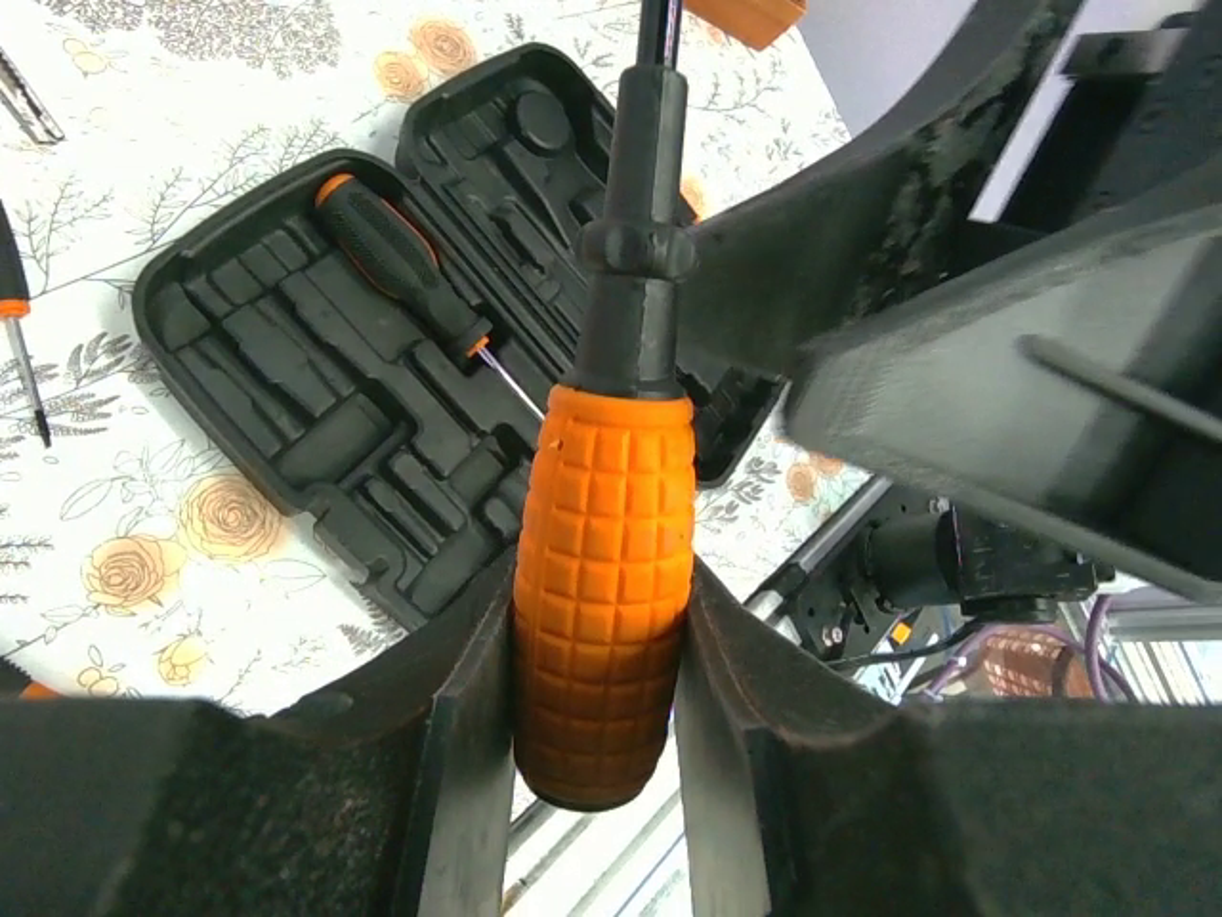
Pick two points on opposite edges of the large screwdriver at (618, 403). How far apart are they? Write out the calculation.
True size ≈ 2.0 cm
Edge pixels: (550, 395), (692, 413)
Apparent size = √((692 − 550)² + (413 − 395)²) = 143 px
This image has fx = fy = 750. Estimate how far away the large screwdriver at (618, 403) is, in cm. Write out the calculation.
Distance = focal length × true size ÷ apparent size = 750 × 2.0 ÷ 143 = 10.5 cm
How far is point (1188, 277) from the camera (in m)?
0.101
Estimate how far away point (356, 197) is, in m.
0.326
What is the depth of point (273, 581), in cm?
30.4
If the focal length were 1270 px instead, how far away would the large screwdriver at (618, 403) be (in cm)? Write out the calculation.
Distance = focal length × true size ÷ apparent size = 1270 × 2.0 ÷ 143 = 17.8 cm
